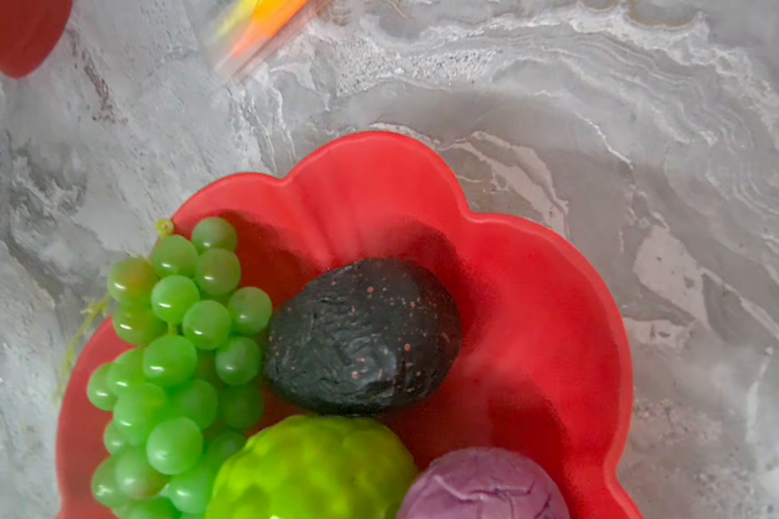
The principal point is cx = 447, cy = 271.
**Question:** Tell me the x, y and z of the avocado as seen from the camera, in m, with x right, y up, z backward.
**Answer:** (-0.020, -0.022, -0.185)

